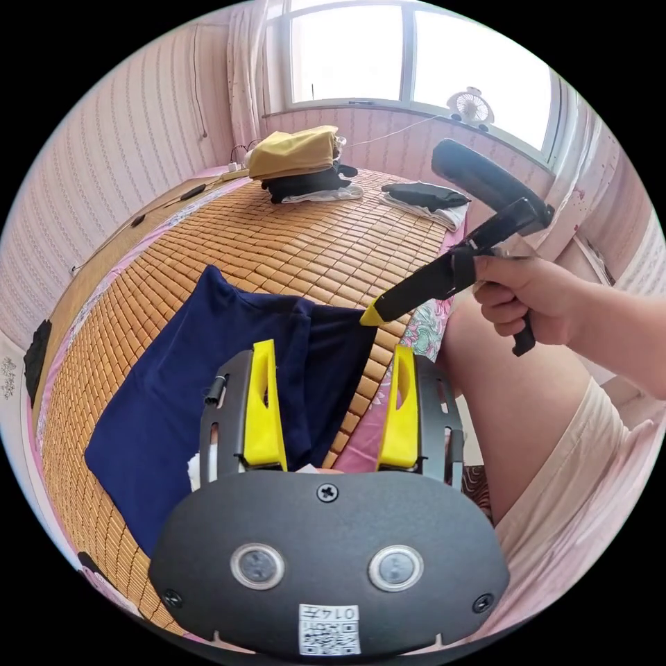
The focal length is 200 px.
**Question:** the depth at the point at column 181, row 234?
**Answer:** Approximately 408mm.

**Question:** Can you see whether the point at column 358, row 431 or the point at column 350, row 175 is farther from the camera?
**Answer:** The point at column 350, row 175.

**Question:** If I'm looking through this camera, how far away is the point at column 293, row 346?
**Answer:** Approximately 215mm.

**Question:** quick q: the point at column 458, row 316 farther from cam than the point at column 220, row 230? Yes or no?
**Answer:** No.

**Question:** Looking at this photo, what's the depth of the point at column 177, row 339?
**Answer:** Approximately 221mm.

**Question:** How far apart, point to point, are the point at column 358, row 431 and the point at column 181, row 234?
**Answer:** Approximately 654mm.

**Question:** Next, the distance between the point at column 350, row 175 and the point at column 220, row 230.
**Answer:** Approximately 370mm.

